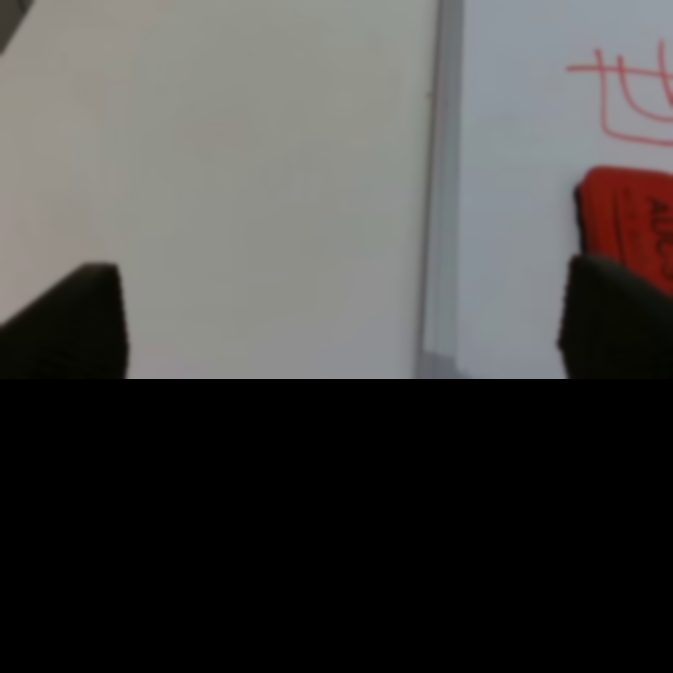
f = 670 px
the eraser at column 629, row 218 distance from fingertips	0.302 m
